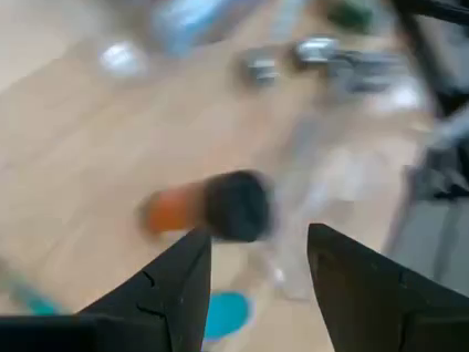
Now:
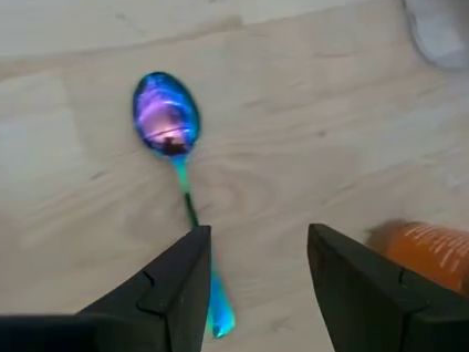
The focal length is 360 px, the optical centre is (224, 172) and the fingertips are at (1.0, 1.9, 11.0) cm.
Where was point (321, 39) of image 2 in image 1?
[39, 95]
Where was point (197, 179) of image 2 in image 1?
out of view
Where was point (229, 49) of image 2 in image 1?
out of view
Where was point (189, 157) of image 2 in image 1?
out of view
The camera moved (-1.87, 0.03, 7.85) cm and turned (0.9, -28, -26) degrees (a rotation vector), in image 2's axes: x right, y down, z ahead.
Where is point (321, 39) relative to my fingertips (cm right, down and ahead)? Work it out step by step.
In image 1: (39, 95)
Lens distortion: small
With the camera's turn undone = (39, 95) rotated by (-0.9, 28, 26) degrees = (269, 79)
Disparity in x = 269 - 321 = -52 px
Pixels from centre = 269 - 224 = 45 px
Depth = (focal length * move right - pixels from centre * move ahead) / disparity = (360 * (-1.87) - 45 * 7.85) / (-52) = (-673.2 - 353.25) / (-52) = -1026.45 / (-52) = 19.7 cm
Right of the camera = (x - centre x) * depth / focal length = (321 - 224) * 19.7 / 360 = 5.3 cm
Down from the camera = (y - centre y) * depth / focal length = (39 - 172) * 19.7 / 360 = -7.3 cm
Offset = (right, down, depth) - fingertips = (5.3, -7.3, 19.7) - (1.0, 1.9, 11.0) = (4.3, -9.2, 8.7) cm
Between the fingers? no
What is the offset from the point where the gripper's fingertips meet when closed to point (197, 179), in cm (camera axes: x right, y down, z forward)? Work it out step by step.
In image 1: out of view, so can't triangulate
Depth ~ 17.6 cm
Right of the camera = (x - centre x) * depth / focal length = (197 - 224) * 17.6 / 360 = -1.3 cm
Down from the camera = (y - centre y) * depth / focal length = (179 - 172) * 17.6 / 360 = 0.3 cm
Offset = (right, down, depth) - fingertips = (-1.3, 0.3, 17.6) - (1.0, 1.9, 11.0) = (-2.3, -1.6, 6.6) cm
Between the fingers? no
